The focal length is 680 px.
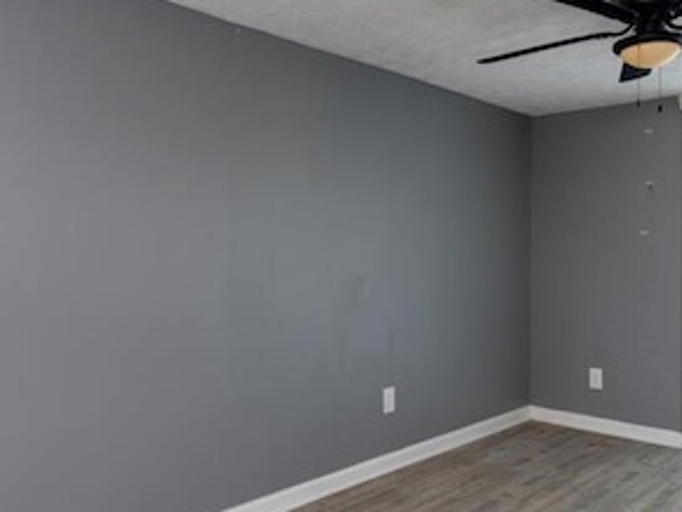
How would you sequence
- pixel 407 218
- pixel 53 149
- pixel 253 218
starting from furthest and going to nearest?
pixel 407 218
pixel 253 218
pixel 53 149

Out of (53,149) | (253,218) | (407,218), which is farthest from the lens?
(407,218)

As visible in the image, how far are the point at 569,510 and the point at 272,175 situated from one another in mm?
2249

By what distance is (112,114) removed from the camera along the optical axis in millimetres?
2839

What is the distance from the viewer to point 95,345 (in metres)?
2.78

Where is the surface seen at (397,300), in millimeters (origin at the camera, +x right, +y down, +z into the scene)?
(360, 273, 4092)

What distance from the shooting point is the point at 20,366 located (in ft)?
8.51

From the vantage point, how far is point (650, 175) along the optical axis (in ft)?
14.7

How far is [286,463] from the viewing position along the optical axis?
347 centimetres

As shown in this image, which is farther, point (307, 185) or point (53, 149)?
point (307, 185)

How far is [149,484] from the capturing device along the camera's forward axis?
295 cm

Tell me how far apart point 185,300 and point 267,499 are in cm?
109

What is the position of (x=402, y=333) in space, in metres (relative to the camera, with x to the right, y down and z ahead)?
(0.39, 0.48, 4.12)

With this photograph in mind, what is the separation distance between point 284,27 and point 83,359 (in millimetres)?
1750

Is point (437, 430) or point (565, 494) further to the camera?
point (437, 430)

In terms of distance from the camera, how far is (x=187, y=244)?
3076mm

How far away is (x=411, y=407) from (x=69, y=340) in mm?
2163

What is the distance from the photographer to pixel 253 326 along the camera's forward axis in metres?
3.33

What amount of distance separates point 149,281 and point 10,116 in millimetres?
813

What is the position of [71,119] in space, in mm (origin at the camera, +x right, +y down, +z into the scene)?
(-1020, -528, 2734)

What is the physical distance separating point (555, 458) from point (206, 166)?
276cm

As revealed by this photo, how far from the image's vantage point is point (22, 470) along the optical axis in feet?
8.53
